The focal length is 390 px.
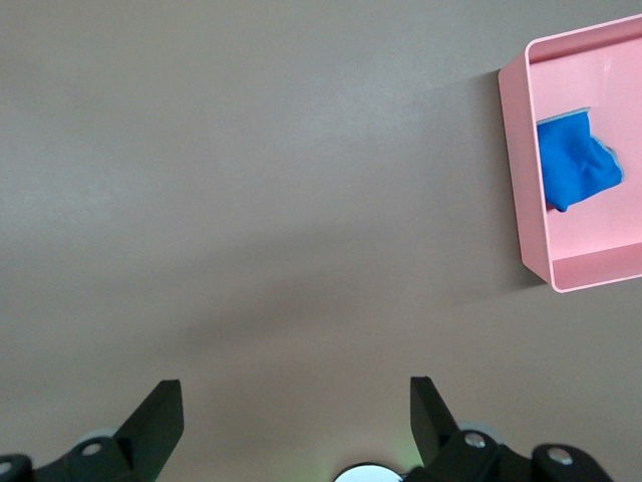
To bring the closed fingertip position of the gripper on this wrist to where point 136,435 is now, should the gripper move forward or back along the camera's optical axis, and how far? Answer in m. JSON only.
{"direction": "back", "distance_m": 0.050}

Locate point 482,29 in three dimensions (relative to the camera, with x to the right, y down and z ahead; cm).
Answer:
(22.4, -30.0, 54.3)

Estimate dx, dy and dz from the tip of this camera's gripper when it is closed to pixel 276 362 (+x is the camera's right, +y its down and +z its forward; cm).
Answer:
(-6.8, 14.0, 48.6)

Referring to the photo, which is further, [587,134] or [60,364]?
[60,364]

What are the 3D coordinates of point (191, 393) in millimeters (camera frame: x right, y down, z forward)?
(-228, 259, 665)

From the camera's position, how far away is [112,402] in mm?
675

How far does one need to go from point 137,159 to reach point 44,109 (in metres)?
0.155

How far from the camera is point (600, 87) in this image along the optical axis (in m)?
0.553

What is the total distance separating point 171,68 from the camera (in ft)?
1.844

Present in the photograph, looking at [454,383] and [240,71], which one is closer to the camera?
[240,71]

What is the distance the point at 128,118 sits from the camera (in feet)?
1.895

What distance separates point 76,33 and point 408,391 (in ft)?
2.471

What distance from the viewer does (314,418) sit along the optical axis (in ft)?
2.198

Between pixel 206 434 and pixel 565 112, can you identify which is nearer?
pixel 565 112

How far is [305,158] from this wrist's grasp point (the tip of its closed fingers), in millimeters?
459

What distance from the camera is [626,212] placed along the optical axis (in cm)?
58.7

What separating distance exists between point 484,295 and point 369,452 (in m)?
0.340

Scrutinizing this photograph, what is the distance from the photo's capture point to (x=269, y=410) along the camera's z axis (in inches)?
26.33

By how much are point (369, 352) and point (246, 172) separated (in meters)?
0.352

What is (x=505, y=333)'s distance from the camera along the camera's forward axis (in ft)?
2.069

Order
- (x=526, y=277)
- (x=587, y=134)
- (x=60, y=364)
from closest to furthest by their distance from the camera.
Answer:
(x=587, y=134), (x=526, y=277), (x=60, y=364)

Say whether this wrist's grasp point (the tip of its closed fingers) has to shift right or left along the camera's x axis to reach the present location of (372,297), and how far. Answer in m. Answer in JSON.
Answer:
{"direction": "right", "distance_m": 0.090}

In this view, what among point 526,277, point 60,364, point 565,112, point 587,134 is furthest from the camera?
point 60,364

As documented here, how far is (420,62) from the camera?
0.553 meters

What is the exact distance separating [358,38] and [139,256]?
1.541 feet

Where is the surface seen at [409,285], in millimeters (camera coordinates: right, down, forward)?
(137, 69, 619)

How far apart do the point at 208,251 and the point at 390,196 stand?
0.298 meters
